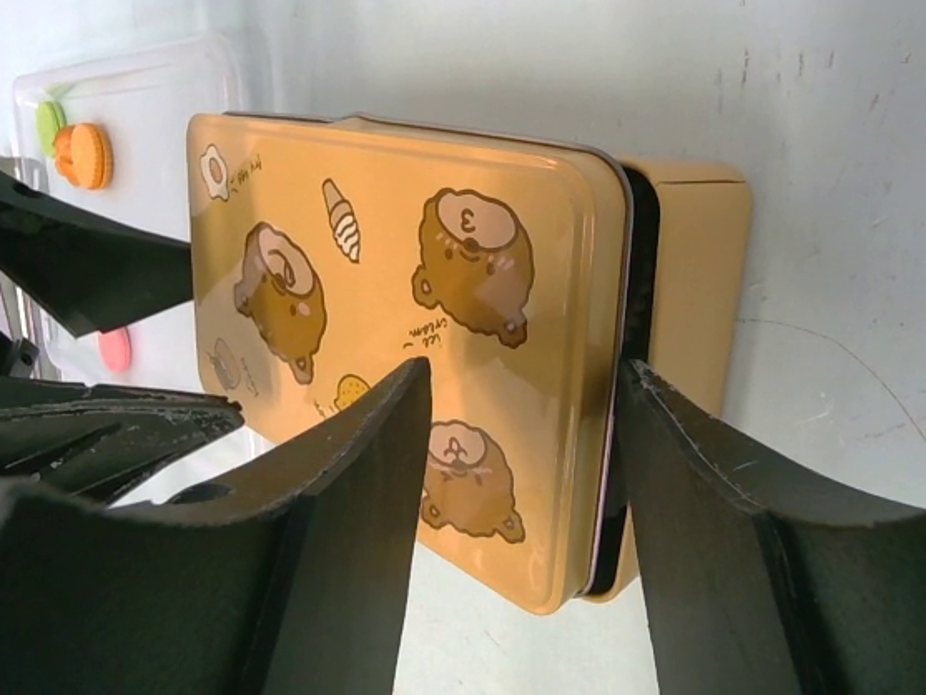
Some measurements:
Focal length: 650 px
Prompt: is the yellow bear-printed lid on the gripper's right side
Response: No.

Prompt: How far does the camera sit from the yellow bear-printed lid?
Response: ~0.183 meters.

